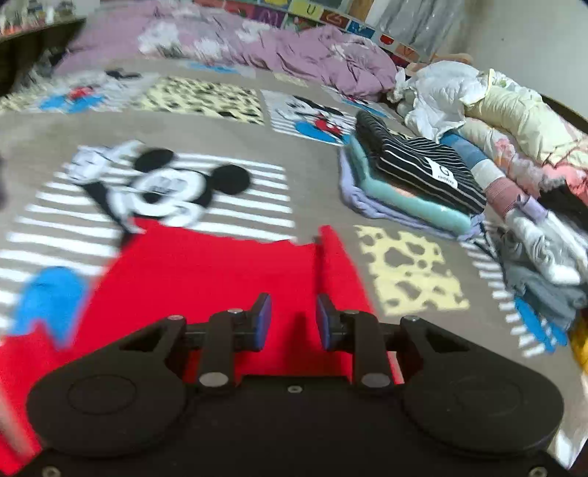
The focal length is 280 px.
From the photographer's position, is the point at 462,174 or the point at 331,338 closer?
the point at 331,338

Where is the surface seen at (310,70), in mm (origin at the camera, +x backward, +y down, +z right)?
(-1060, -737, 66)

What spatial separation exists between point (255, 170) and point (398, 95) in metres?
1.098

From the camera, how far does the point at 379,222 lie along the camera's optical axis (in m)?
0.360

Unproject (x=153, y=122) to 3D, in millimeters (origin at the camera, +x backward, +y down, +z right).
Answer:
(-385, -190, -237)

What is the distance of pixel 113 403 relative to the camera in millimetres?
42

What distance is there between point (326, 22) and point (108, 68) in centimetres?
115.5

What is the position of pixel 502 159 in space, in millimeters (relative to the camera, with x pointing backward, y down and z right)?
(-608, -227, 606)

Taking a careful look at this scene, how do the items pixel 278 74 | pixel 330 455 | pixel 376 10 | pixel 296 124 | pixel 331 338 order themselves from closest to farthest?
pixel 330 455 → pixel 331 338 → pixel 296 124 → pixel 278 74 → pixel 376 10

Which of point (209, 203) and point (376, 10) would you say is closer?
point (209, 203)

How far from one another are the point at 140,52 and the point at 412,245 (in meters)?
1.166

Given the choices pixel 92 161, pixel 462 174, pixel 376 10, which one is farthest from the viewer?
pixel 376 10

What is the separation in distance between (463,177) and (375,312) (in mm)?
275

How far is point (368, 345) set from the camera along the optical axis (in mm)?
80

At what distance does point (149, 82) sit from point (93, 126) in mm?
307

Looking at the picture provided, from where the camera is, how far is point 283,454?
1.48 inches

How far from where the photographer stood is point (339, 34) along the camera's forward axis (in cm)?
114.2

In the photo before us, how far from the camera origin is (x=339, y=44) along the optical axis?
1.130m

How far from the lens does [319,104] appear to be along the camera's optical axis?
765 millimetres

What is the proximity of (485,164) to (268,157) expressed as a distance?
666 mm

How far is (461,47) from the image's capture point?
1278 mm

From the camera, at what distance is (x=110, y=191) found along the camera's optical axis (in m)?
0.243

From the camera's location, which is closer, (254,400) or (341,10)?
(254,400)
